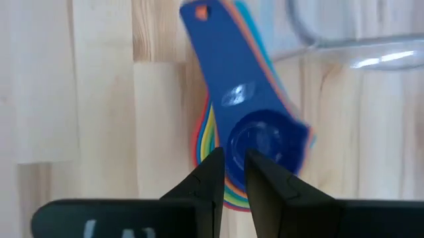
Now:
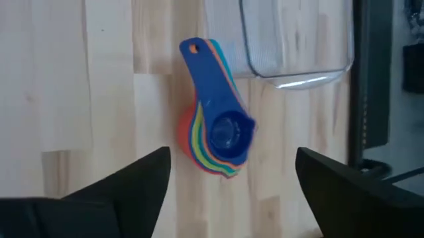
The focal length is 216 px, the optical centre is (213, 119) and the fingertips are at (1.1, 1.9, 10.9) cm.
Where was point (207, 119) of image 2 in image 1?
[222, 122]
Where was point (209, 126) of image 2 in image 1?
[225, 135]
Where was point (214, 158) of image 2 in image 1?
[235, 190]
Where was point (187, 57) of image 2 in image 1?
[191, 26]
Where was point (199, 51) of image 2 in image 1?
[211, 15]
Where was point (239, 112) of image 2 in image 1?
[279, 113]
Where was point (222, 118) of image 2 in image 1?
[251, 122]
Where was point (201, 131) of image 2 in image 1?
[214, 142]
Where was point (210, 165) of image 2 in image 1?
[234, 200]
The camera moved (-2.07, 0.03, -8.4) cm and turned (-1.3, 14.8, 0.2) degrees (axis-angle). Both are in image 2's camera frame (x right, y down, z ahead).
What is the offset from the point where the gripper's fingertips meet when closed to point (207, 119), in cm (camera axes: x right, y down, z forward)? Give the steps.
Match in image 1: (222, 122)
Lens distortion: small
With the camera's turn undone = (222, 122) rotated by (1.3, -14.8, -0.2) degrees = (165, 117)
Disparity in x = 165 − 207 = -42 px
Pixels from centre = 165 − 213 = -48 px
Depth = (focal length × move right − pixels from centre × move ahead) ÷ disparity = (216 × (-2.07) − (-48) × (-8.4)) ÷ (-42) = (-447.12 − 403.2) ÷ (-42) = -850.32 ÷ (-42) = 20.2 cm
Right of the camera = (x − centre x) × depth ÷ focal length = (207 − 213) × 20.2 ÷ 216 = -0.6 cm
Down from the camera = (y − centre y) × depth ÷ focal length = (119 − 119) × 20.2 ÷ 216 = 0.0 cm
Offset = (right, down, depth) − fingertips = (-0.6, 0.0, 20.2) − (1.1, 1.9, 10.9) = (-1.7, -1.9, 9.3) cm
Is that point where the fingertips would close? no
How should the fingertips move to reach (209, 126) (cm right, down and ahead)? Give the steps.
Match in image 1: (225, 135)
Lens distortion: small
With the camera's turn undone = (225, 135) rotated by (1.3, -14.8, -0.2) degrees = (169, 130)
Disparity in x = 169 − 209 = -40 px
Pixels from centre = 169 − 213 = -44 px
Depth = (focal length × move right − pixels from centre × move ahead) ÷ disparity = (216 × (-2.07) − (-44) × (-8.4)) ÷ (-40) = (-447.12 − 369.6) ÷ (-40) = -816.72 ÷ (-40) = 20.4 cm
Right of the camera = (x − centre x) × depth ÷ focal length = (209 − 213) × 20.4 ÷ 216 = -0.4 cm
Down from the camera = (y − centre y) × depth ÷ focal length = (126 − 119) × 20.4 ÷ 216 = 0.7 cm
Offset = (right, down, depth) − fingertips = (-0.4, 0.7, 20.4) − (1.1, 1.9, 10.9) = (-1.5, -1.2, 9.5) cm
Is that point where the fingertips would close? no
